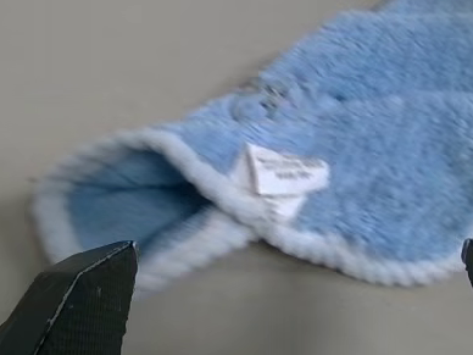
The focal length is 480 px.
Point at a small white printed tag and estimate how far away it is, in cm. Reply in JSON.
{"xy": [278, 173], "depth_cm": 14.3}
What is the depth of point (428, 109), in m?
0.172
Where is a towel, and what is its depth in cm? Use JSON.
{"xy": [387, 143], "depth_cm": 16.4}
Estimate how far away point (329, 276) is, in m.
0.151
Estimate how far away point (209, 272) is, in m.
0.142
